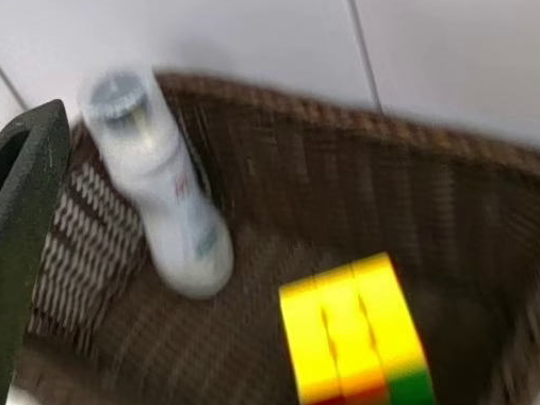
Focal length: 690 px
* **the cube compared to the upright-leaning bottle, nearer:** the cube
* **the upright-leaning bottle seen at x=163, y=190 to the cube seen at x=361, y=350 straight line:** 5 in
